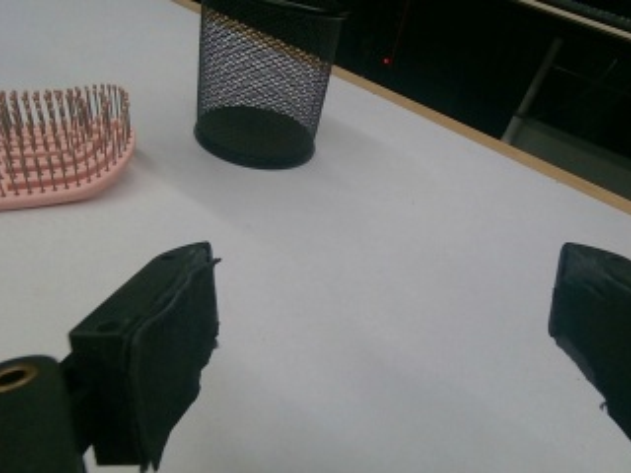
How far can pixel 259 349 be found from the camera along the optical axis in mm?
172

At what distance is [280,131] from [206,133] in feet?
0.162

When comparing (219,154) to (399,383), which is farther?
(219,154)

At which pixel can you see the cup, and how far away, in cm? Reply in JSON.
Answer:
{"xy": [265, 89], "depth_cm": 24.9}

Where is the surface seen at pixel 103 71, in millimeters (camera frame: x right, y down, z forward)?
(-163, -128, 343)

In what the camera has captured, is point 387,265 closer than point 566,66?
Yes

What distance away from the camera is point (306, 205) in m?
0.257

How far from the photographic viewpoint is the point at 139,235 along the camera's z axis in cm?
20.9

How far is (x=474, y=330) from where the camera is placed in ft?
0.666

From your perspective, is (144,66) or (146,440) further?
(144,66)

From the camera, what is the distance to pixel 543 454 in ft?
0.519

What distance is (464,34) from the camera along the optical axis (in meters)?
1.531

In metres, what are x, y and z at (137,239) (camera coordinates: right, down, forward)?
(-0.083, 0.001, 0.206)

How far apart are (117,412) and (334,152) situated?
0.895 ft

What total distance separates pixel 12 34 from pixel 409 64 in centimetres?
172.5

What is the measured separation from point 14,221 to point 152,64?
0.228 metres

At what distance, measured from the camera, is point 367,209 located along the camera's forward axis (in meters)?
0.267

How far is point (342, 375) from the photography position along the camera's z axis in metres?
0.170
